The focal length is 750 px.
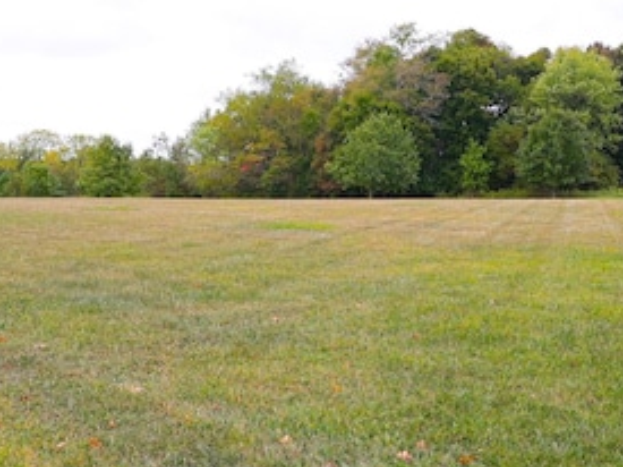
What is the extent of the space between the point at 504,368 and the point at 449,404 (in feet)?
3.51

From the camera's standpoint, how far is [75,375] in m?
6.30

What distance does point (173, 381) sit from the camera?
6.03 meters

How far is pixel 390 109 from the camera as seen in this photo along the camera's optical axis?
58.4 meters

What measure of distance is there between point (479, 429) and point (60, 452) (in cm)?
252

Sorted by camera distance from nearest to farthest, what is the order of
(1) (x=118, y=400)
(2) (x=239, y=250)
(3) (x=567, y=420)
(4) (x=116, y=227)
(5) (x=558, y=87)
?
(3) (x=567, y=420)
(1) (x=118, y=400)
(2) (x=239, y=250)
(4) (x=116, y=227)
(5) (x=558, y=87)

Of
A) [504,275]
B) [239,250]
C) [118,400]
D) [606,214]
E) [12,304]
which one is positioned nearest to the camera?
[118,400]

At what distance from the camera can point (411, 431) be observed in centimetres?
470

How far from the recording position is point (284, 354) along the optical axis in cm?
681

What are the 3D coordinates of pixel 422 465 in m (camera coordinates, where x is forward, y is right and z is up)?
(4.13, 0.63, -1.30)

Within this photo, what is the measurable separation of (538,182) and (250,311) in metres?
46.6

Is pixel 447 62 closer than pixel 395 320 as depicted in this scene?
No

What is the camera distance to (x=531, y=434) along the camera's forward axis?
14.8ft

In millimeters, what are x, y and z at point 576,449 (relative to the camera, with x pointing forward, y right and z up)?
(4195, 1554, -1271)

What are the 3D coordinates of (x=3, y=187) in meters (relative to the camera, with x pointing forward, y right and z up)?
(77.89, -29.25, 4.37)

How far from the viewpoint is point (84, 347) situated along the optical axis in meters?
7.24

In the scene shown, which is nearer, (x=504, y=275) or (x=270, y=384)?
(x=270, y=384)

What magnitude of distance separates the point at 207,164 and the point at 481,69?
24939mm

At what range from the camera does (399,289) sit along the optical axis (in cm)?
1022

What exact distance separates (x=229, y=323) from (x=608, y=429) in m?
4.66

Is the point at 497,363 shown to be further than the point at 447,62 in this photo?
No

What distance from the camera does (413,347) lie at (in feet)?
22.5

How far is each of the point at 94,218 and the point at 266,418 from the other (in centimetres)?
2280
